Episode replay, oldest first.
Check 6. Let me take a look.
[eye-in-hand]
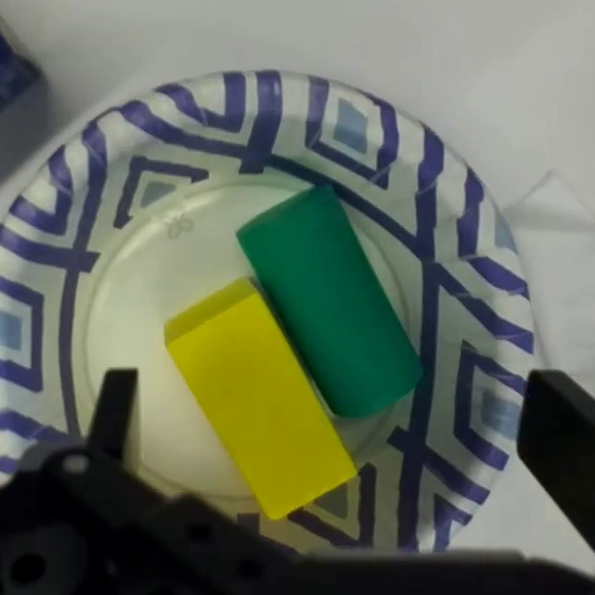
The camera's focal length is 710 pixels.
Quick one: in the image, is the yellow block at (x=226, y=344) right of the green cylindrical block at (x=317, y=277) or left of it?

left

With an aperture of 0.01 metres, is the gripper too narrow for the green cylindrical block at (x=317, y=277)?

Yes

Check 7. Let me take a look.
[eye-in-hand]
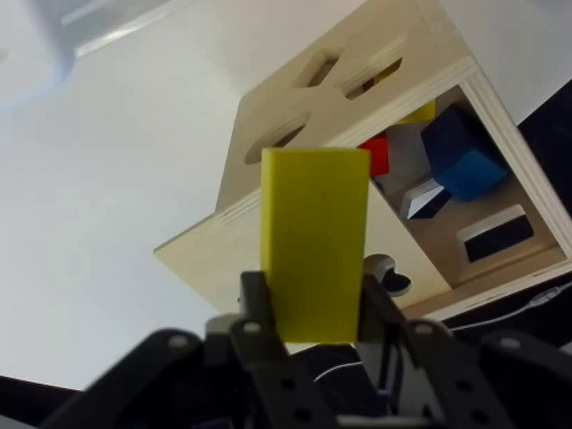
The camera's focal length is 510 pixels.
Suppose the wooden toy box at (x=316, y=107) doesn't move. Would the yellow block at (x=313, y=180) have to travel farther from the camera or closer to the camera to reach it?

farther

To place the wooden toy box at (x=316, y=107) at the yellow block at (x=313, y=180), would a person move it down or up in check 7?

down

